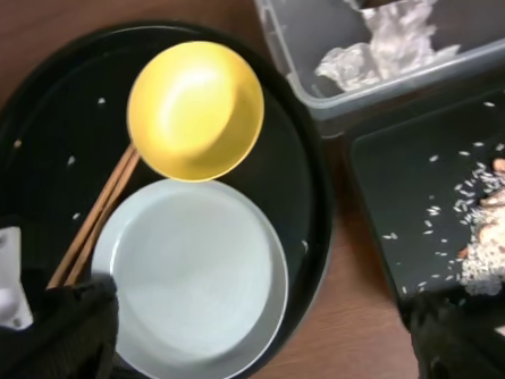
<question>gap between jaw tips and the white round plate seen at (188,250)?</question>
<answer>27.3 cm</answer>
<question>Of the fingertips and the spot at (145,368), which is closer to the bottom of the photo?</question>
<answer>the spot at (145,368)</answer>
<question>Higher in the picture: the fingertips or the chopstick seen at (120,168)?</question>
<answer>the chopstick seen at (120,168)</answer>
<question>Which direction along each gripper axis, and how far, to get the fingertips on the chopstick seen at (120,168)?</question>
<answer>left 14.5 cm / down 7.9 cm / forward 26.9 cm</answer>
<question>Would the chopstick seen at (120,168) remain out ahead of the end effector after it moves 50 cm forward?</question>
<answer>no</answer>
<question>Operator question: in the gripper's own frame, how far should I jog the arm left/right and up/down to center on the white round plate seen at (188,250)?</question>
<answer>left 7.2 cm / down 14.4 cm</answer>
